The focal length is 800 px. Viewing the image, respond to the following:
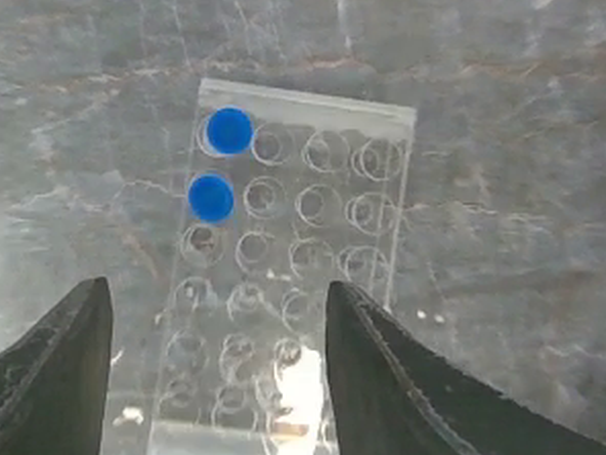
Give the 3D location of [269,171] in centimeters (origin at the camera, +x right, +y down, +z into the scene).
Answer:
(-1.3, -2.2, 30.7)

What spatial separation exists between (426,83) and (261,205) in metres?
0.080

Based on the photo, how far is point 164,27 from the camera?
30.0 cm

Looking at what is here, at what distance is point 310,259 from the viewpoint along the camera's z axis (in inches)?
12.21

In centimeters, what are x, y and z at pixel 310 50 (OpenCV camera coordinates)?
(0.2, -6.8, 30.8)

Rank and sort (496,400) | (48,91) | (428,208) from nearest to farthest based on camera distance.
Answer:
(496,400) < (48,91) < (428,208)

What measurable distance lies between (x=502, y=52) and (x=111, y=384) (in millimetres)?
198

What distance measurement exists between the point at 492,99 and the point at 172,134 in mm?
125

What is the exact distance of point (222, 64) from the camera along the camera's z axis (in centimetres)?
30.3

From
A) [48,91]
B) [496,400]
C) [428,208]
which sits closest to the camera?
[496,400]

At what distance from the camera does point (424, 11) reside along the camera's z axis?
1.028 ft

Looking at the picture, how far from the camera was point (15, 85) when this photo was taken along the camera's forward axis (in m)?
0.293

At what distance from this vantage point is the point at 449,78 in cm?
31.6

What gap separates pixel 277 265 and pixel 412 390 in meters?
0.215

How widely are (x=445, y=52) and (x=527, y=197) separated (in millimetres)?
65

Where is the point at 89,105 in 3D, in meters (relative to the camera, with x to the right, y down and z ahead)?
(-0.081, -0.046, 0.297)

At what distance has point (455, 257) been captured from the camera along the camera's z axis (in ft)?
1.044

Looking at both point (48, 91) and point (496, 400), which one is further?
point (48, 91)

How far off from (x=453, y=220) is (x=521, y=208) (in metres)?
0.027

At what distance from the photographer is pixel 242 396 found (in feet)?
1.012

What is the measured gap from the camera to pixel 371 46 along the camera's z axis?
31.1 centimetres

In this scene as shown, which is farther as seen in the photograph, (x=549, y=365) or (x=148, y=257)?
(x=549, y=365)
